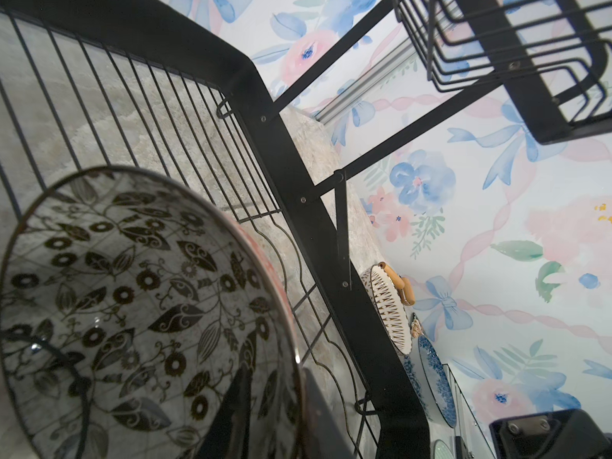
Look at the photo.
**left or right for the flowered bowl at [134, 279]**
Left, I think.

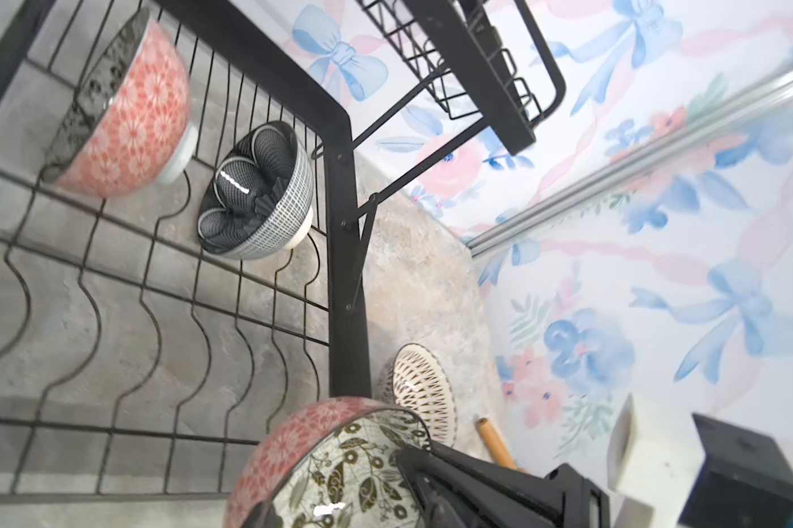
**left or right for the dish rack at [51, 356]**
Left, I think.

